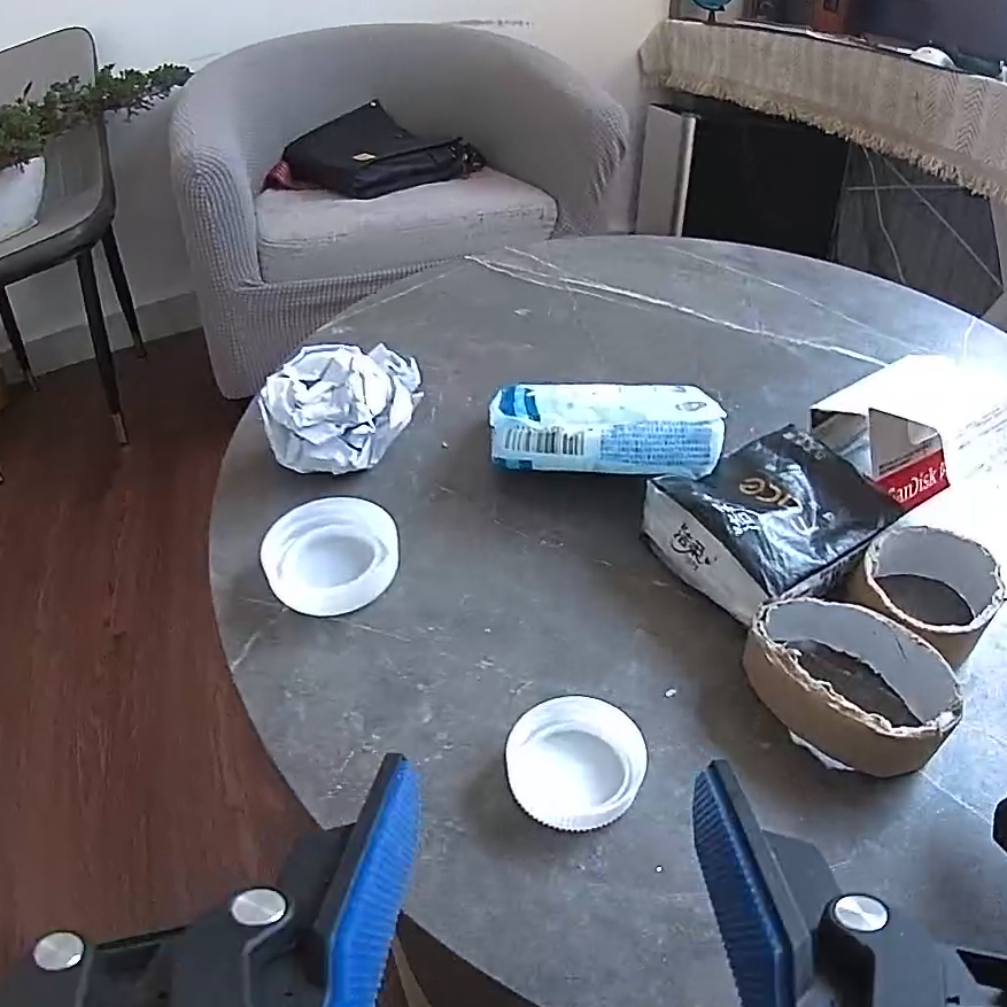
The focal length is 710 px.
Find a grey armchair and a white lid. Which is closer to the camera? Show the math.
Grey armchair: pixel (276, 262), depth ≈ 89.1 cm
White lid: pixel (575, 759), depth ≈ 16.4 cm
Depths: 16.4 < 89.1
Closer to the camera: white lid
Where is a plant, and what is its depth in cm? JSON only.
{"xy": [33, 132], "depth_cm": 70.7}
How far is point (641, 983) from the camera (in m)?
0.128
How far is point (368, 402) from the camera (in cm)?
21.8
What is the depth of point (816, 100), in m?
0.983
